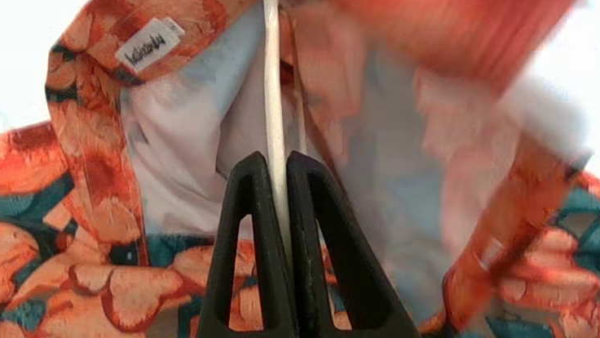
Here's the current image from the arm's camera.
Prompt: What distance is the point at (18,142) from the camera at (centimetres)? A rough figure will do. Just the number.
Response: 36

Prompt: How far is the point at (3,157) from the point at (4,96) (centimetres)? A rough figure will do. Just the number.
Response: 6

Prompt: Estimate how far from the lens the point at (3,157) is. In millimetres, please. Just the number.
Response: 348

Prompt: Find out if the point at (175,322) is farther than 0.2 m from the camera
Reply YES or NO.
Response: YES.

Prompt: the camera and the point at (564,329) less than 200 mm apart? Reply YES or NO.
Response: NO.

